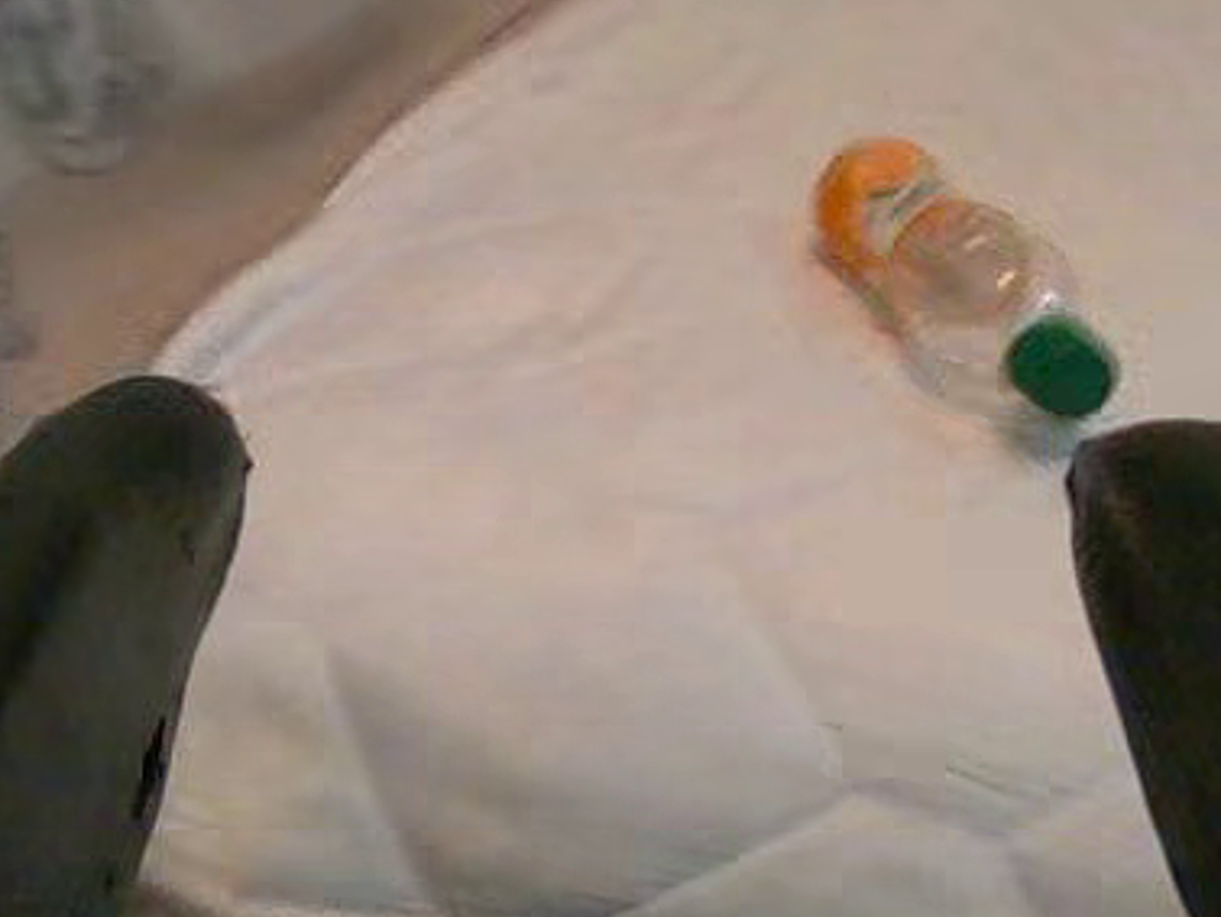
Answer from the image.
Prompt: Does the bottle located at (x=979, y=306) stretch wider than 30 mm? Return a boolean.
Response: True

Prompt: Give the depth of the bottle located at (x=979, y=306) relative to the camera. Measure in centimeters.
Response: 47.3 cm

